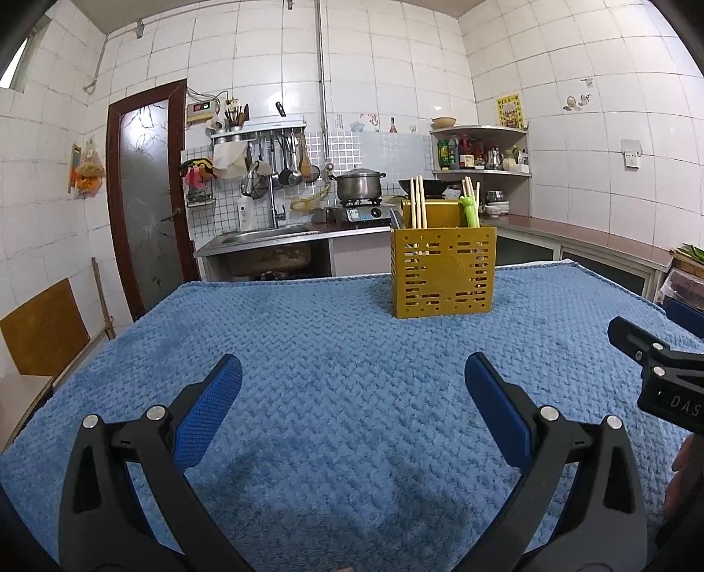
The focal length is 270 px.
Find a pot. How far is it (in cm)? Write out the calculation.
Position in the image: (359, 187)
Edge pixels: (357, 168), (359, 200)
Span in pixels = sqrt((359 - 357)**2 + (200 - 168)**2) = 32 px
True span ~ 17.0 cm
Depth = focal length * true span / span in pixels = 270 * 17.0 / 32 = 143.4 cm
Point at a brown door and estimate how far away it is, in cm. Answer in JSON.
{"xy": [145, 193], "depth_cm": 136.6}
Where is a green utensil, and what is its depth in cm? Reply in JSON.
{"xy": [468, 211], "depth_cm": 39.7}
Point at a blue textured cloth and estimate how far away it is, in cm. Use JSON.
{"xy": [334, 352], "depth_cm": 31.9}
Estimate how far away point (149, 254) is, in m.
1.487
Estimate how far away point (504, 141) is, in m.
1.613
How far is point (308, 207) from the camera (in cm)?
165.8
